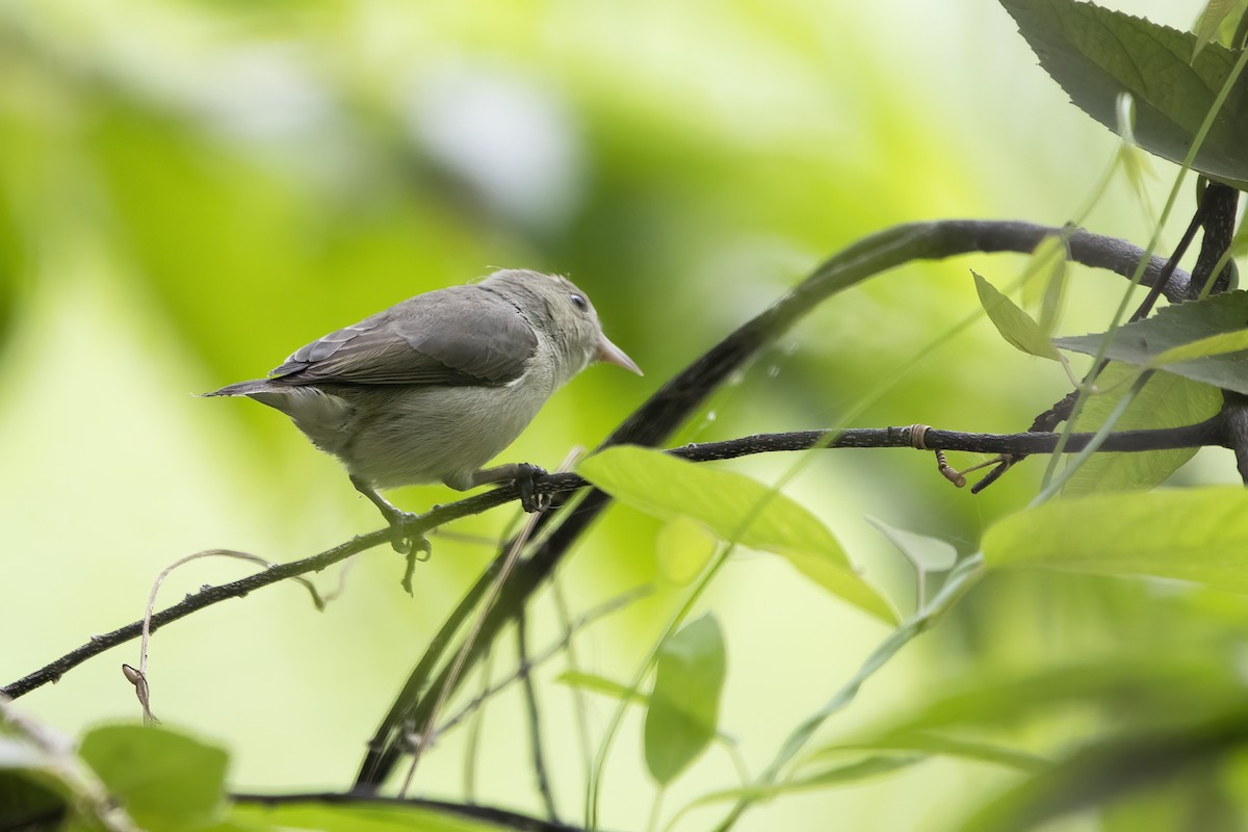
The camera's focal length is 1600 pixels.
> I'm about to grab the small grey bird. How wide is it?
37 millimetres.
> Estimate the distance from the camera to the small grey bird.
302 millimetres.
